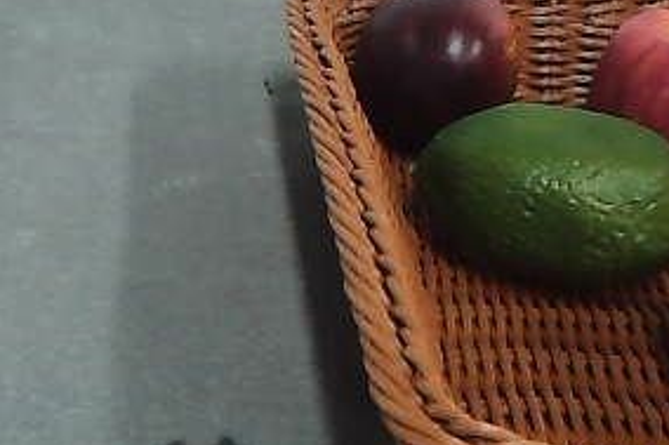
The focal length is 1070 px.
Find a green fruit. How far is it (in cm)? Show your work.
Pixel: (550, 191)
Opposite edges: (541, 281), (575, 108)
Span in pixels = √((575 − 541)² + (281 − 108)²) = 176 px
Real span ≈ 5.5 cm
Distance from the camera = focal length × real span / span in pixels = 1070 × 5.5 / 176 = 33.4 cm
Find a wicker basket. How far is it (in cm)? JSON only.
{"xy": [533, 401], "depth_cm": 29.4}
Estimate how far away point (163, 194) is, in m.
0.395
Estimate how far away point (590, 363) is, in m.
0.308
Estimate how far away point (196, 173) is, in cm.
41.0
